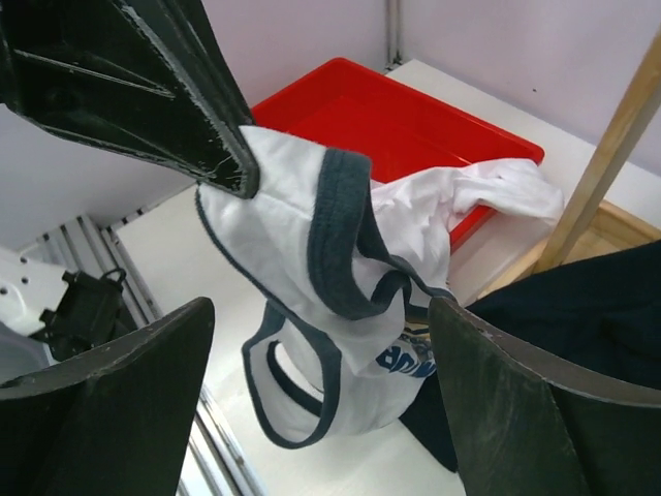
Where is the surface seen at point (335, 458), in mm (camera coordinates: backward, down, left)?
(-436, 224, -5)

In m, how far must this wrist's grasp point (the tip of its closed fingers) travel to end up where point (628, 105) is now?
0.32

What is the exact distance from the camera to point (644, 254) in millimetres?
367

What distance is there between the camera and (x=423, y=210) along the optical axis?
0.49 metres

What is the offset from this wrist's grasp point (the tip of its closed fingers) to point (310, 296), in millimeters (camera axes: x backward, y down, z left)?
(-6, -3, 4)

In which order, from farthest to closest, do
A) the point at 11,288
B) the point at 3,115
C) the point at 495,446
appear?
the point at 3,115
the point at 11,288
the point at 495,446

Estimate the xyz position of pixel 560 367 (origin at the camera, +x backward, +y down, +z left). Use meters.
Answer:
(-0.086, 0.025, -0.049)

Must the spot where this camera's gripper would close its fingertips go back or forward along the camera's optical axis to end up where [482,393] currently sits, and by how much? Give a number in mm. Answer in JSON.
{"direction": "back", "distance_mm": 49}

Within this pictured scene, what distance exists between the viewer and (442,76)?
831 millimetres

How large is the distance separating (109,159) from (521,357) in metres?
0.75

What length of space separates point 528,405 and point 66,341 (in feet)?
1.53

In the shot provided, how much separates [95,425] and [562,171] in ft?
2.36

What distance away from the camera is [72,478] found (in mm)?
68

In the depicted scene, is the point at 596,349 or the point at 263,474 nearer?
the point at 596,349

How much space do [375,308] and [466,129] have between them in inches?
21.48

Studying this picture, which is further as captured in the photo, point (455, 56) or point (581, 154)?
point (455, 56)

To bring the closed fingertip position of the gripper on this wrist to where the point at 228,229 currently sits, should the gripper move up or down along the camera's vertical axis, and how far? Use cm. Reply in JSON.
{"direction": "up", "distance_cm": 2.8}

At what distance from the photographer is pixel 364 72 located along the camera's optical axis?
735 millimetres

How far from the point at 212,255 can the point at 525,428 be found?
0.59m

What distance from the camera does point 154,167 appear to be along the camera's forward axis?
739 mm

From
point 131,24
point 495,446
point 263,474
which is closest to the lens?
point 495,446

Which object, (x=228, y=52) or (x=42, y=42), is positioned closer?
(x=42, y=42)

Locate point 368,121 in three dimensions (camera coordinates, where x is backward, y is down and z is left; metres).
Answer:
(-0.763, -0.245, -0.071)

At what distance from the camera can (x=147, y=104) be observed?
130mm

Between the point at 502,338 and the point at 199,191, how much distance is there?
0.11 meters

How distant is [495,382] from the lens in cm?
9.3

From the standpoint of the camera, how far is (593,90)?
24.62 inches
